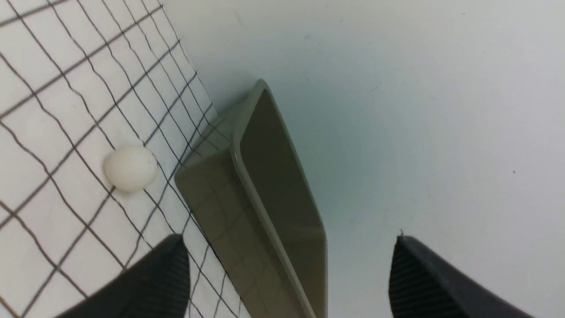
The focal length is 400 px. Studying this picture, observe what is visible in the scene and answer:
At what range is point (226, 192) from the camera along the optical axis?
1.327 feet

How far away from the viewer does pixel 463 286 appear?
3.39 inches

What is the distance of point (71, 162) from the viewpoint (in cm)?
30.0

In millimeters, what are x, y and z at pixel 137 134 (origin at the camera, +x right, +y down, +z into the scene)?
(-143, -29, 390)

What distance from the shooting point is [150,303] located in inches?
3.35

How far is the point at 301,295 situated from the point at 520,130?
0.393 meters

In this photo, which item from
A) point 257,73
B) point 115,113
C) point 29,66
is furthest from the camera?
point 257,73

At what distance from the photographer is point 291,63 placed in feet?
1.808

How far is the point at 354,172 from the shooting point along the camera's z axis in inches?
24.92

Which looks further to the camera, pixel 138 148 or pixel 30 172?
pixel 138 148

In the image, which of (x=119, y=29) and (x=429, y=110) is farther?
(x=429, y=110)

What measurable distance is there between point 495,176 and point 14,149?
2.010ft

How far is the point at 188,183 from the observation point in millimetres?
424

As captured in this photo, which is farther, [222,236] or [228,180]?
[222,236]

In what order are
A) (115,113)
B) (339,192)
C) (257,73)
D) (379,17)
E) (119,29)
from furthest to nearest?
(339,192) → (257,73) → (379,17) → (119,29) → (115,113)

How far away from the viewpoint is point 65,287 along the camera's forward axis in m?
0.266

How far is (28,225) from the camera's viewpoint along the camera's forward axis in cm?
25.1

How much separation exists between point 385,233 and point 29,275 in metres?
0.559

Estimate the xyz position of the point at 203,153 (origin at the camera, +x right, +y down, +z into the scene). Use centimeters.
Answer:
(-8.9, -1.1, 43.6)

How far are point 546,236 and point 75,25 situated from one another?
735 mm

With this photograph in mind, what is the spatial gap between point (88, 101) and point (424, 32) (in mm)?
406

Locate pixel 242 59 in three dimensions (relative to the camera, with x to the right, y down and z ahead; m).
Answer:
(-0.057, -0.145, 0.553)

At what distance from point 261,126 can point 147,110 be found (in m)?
0.187
